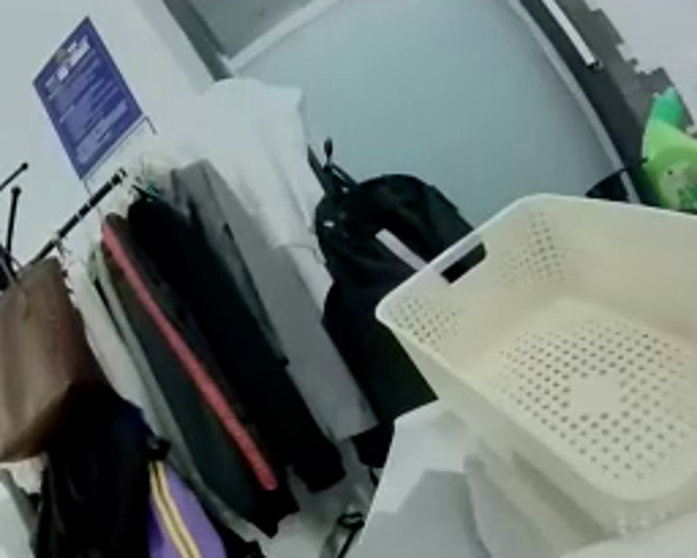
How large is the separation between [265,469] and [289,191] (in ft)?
1.812

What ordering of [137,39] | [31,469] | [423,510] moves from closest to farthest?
[423,510], [31,469], [137,39]

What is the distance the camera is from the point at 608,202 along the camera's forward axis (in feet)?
1.340

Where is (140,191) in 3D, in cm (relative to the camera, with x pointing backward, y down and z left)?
(-88.9, -21.5, 45.6)

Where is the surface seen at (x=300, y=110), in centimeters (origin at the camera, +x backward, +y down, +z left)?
(-89.3, -36.0, 9.4)

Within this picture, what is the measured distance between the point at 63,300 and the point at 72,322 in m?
0.048

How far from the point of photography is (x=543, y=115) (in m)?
1.250

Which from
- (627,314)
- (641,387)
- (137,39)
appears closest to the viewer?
(641,387)

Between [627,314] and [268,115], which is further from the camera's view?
[268,115]

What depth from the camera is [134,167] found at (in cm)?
96.0

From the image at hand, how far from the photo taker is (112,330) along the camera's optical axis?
0.752 m

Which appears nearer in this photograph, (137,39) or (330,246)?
(330,246)

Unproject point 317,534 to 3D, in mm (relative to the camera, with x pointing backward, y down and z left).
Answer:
(-959, 679, 74)

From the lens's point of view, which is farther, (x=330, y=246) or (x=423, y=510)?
(x=330, y=246)

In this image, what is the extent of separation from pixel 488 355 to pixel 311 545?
805 millimetres

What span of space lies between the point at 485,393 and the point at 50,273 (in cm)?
74.8

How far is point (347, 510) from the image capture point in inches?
36.50

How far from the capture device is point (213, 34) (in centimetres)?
150.9

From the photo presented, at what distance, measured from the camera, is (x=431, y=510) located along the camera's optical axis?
0.997 feet

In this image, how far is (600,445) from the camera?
336 mm

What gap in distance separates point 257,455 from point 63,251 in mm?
791

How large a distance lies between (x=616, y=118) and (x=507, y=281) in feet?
3.097

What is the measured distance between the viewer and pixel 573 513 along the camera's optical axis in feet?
0.770
